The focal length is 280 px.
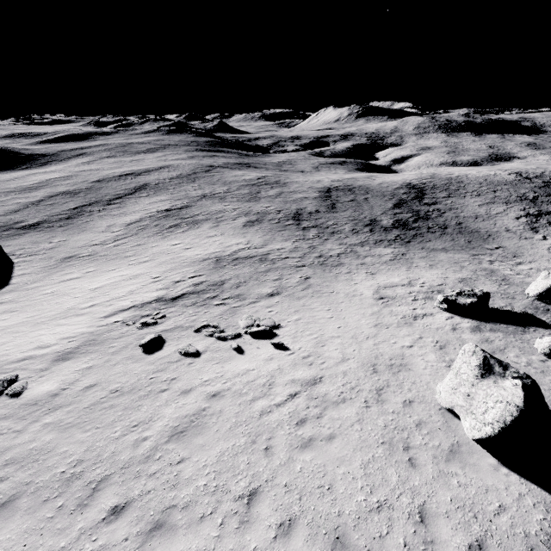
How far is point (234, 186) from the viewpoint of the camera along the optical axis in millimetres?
61938

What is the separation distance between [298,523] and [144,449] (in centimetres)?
493

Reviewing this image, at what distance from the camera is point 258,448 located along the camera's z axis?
826 cm

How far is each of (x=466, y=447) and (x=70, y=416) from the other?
13025 mm

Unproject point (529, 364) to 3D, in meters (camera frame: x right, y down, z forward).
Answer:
(11.40, 4.01, 12.38)

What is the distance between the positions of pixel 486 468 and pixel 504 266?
100 feet

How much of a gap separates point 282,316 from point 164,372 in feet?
25.8

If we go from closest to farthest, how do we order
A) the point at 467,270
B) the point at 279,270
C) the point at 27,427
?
the point at 27,427, the point at 279,270, the point at 467,270

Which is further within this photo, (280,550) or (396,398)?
(396,398)

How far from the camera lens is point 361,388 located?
10648mm

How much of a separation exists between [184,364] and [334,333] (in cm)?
789

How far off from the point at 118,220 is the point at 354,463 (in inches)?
2037

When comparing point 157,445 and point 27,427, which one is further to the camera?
point 27,427

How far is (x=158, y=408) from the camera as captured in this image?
9945 mm

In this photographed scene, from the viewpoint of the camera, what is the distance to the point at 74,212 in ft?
174

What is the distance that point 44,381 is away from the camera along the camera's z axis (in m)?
11.6

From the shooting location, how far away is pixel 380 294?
21250 mm

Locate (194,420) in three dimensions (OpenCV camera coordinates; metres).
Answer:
(-2.76, 4.93, 9.36)

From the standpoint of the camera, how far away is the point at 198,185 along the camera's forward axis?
210ft

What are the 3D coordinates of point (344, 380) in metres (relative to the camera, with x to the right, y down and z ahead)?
(2.81, 4.24, 11.17)

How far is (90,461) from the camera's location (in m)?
8.01

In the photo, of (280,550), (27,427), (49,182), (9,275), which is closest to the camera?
(280,550)

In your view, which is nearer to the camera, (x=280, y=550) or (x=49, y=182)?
(x=280, y=550)
